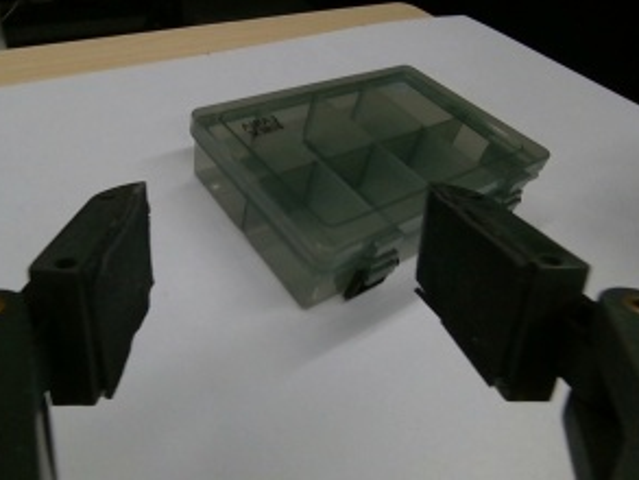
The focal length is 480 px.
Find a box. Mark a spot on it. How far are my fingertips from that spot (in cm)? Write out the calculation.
Where the fingertips would meet: at (299, 226), depth ≈ 11.2 cm
Box: at (326, 140), depth ≈ 33.0 cm
Ahead = object depth − fingertip depth = 33.0 − 11.2 = 21.8 cm
Right of the fingertips ≈ 3.8 cm
Down from the fingertips ≈ -5.6 cm
Distance = √(ahead² + right² + down²) = √(21.8² + 3.8² + (-5.6)²) = 22.8 cm
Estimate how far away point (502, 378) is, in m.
0.080
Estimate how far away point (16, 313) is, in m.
0.069
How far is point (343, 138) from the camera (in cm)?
32.0
